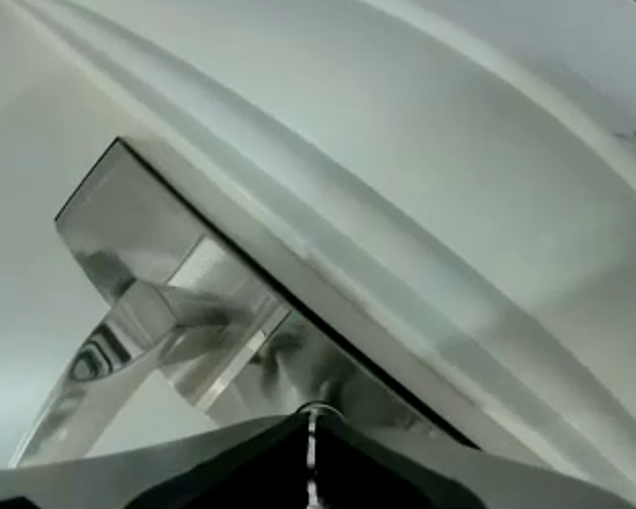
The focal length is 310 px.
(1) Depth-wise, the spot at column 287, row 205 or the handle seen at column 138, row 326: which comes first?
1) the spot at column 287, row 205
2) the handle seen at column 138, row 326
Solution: 2
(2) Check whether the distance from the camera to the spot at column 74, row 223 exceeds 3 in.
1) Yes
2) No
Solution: 1
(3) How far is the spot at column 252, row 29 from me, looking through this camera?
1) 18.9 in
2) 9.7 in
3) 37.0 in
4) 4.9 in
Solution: 4
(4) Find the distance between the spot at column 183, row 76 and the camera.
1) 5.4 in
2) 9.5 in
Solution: 1
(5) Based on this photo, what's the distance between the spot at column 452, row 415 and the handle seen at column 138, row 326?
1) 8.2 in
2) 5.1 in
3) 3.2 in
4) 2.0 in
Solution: 2
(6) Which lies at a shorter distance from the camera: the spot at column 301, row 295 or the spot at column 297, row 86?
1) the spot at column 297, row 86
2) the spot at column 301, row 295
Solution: 1
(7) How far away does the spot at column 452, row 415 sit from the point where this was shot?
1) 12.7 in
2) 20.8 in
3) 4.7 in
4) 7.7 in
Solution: 3
